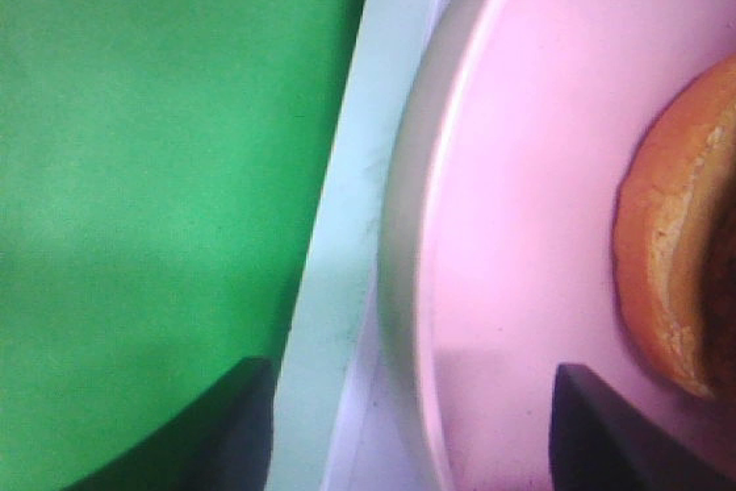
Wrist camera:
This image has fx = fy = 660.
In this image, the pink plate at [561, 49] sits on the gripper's right.
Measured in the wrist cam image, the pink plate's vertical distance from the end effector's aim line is 5.8 centimeters up.
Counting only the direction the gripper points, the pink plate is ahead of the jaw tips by 6.1 centimeters.
